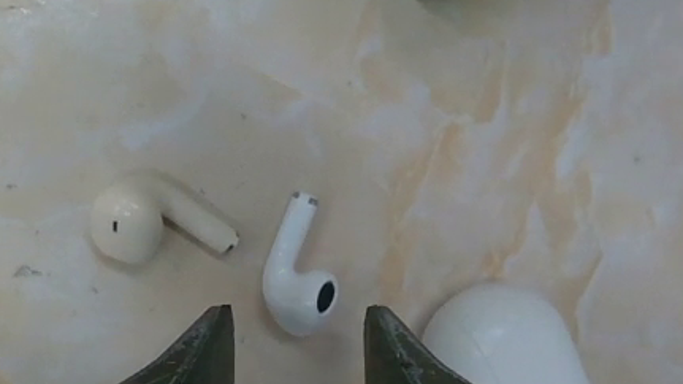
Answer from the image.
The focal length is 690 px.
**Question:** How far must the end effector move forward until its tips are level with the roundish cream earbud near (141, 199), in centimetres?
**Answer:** About 2.0 cm

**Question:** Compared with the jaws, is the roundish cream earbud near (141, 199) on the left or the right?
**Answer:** Left

